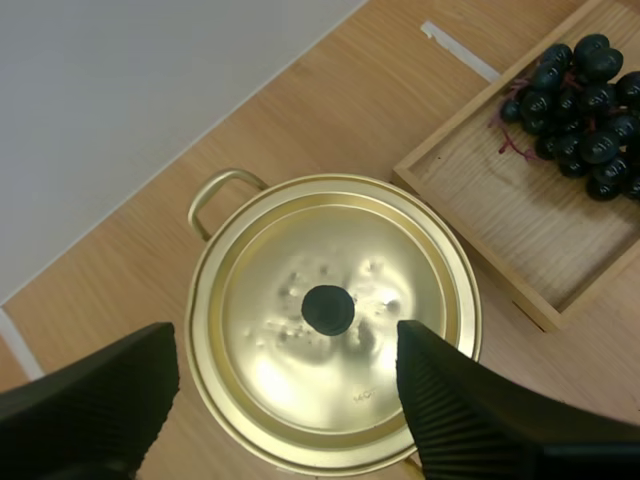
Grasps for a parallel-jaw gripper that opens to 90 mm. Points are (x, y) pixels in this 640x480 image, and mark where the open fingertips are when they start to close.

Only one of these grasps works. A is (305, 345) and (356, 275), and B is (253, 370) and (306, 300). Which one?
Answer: A

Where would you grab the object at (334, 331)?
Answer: [[324, 255], [329, 378]]

